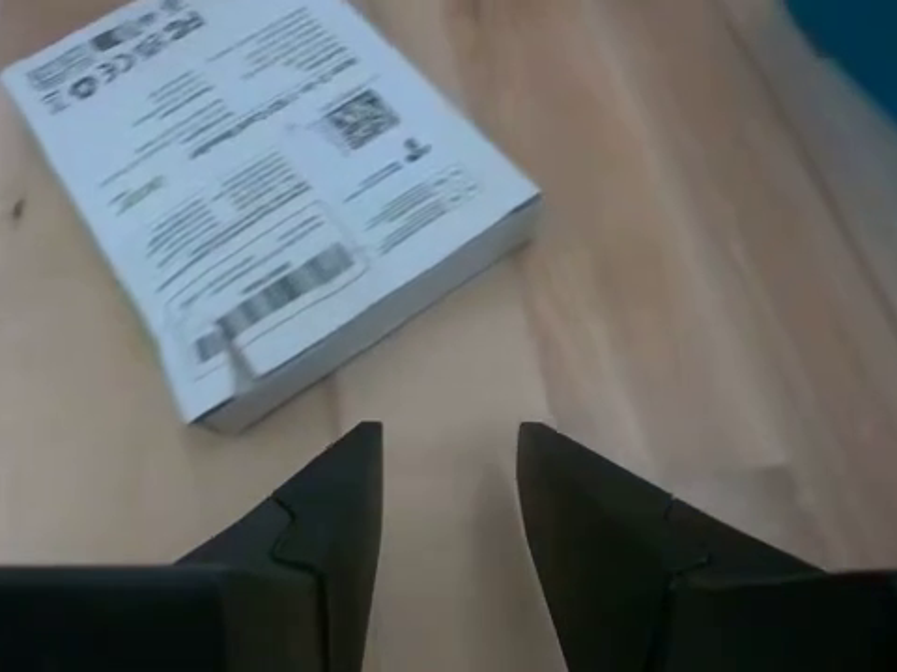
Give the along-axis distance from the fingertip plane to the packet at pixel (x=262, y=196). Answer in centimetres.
4.1 centimetres
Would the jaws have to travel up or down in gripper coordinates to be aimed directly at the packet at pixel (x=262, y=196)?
up
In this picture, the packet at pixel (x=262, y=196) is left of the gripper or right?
left
